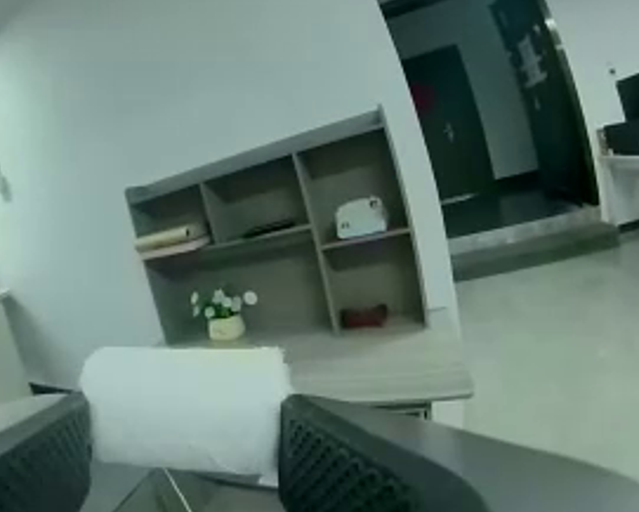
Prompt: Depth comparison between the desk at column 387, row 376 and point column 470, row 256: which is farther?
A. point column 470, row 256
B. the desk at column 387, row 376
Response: A. point column 470, row 256

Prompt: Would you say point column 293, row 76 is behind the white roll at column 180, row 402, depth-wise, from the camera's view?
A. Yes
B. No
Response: A. Yes

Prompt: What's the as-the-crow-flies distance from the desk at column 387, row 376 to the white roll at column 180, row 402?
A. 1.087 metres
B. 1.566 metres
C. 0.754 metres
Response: C. 0.754 metres

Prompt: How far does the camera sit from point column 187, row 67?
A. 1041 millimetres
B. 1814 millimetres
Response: A. 1041 millimetres

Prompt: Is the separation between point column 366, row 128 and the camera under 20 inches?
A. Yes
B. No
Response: B. No

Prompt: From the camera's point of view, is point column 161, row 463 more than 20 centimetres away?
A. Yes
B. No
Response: B. No

